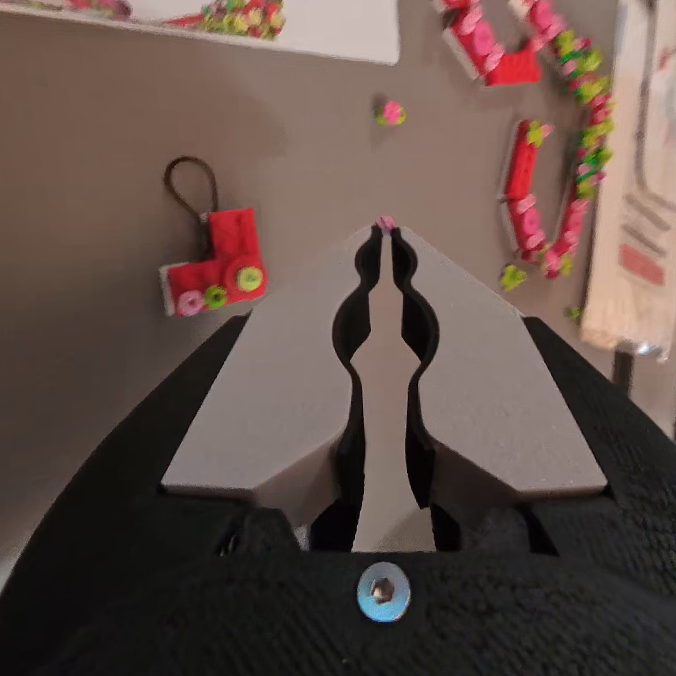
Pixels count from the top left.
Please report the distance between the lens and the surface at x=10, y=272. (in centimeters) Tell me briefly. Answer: I'd estimate 14.0 centimetres.
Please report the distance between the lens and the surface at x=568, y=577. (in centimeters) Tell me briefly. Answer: I'd estimate 5.3 centimetres.
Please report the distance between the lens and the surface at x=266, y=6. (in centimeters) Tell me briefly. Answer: I'd estimate 16.1 centimetres.
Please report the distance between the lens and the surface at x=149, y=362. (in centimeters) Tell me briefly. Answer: I'd estimate 16.7 centimetres.
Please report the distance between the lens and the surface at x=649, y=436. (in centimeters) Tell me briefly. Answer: I'd estimate 6.9 centimetres.
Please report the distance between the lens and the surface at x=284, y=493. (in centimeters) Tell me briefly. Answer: I'd estimate 7.1 centimetres.
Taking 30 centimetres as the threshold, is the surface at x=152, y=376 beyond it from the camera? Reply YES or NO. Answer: NO
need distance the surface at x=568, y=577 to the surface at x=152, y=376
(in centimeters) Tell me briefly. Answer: It comes to 14.6 centimetres.
